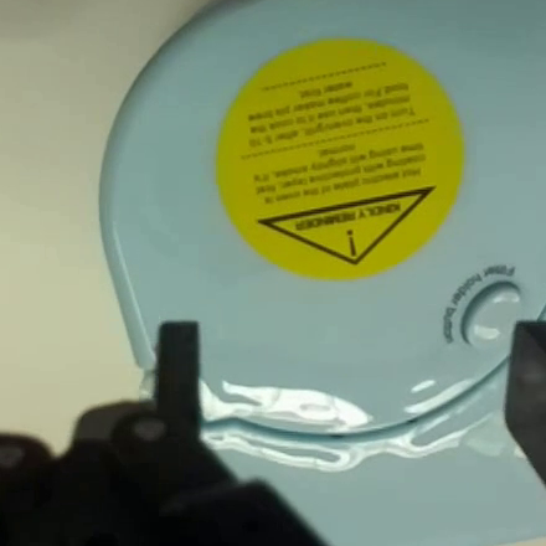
Need depth of the yellow sticker from the camera. Answer in a sentence. -> From where the picture was taken, the yellow sticker is about 23.9 cm away.
In the real world, how wide is the yellow sticker? Tell me briefly. -> The width of the yellow sticker is 6.5 cm.
What is the true 3D distance from the yellow sticker at x=340, y=160 to the round pale blue button at x=490, y=314? Reply in plain English. -> Straight-line distance, the yellow sticker to the round pale blue button: 6.0 cm.
